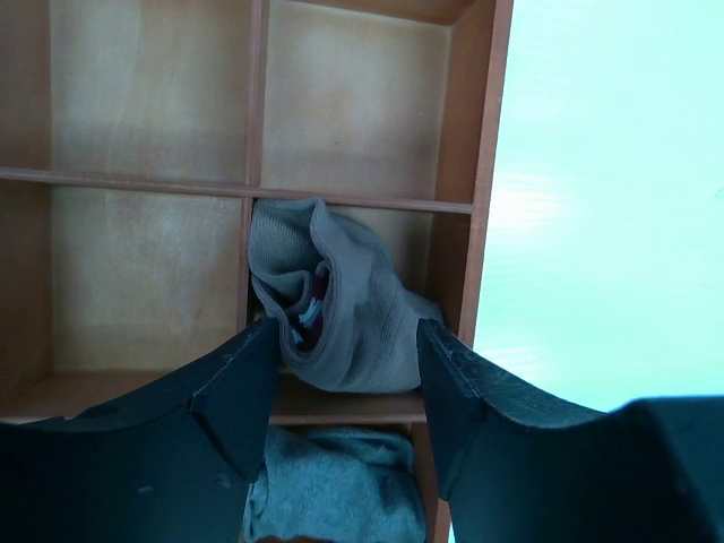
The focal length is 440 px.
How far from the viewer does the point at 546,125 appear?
216 millimetres

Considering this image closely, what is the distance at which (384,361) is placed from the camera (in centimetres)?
16.8

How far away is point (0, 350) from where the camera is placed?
0.15 metres

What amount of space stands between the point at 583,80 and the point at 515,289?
0.11 meters

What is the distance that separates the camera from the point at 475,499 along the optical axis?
0.326 feet

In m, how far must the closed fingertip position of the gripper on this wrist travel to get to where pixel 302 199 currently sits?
0.05

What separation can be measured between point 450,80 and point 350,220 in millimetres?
77

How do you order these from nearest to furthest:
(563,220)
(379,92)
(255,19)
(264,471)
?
(255,19), (264,471), (379,92), (563,220)

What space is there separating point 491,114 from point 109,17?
0.509ft

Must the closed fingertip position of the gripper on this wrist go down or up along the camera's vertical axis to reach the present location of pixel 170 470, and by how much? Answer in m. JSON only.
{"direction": "down", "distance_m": 0.019}

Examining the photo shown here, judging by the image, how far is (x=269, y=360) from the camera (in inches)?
6.04

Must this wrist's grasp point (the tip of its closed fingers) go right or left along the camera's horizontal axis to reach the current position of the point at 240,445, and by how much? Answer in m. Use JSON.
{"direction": "left", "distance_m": 0.029}

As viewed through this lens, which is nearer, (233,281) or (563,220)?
(233,281)

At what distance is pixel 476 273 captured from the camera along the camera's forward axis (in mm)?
171

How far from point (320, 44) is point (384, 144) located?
50mm

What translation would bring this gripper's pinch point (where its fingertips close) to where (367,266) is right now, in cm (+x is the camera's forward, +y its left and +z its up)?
(1.8, -0.7, 2.1)

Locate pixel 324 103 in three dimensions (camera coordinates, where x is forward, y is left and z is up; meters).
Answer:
(0.194, 0.018, 0.076)

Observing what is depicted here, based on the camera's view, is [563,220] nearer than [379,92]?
No

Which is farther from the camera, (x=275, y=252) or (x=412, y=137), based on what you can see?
(x=412, y=137)

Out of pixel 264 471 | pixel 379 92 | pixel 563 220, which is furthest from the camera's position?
pixel 563 220

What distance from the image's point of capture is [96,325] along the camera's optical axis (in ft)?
0.63

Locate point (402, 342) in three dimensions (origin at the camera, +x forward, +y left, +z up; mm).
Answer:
(170, -14, -25)

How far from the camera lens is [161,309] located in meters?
0.20

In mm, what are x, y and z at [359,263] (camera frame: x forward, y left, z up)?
(165, 2, 6)

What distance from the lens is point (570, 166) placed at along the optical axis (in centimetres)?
22.2

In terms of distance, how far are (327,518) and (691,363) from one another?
0.22 m

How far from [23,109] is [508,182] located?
0.20 m
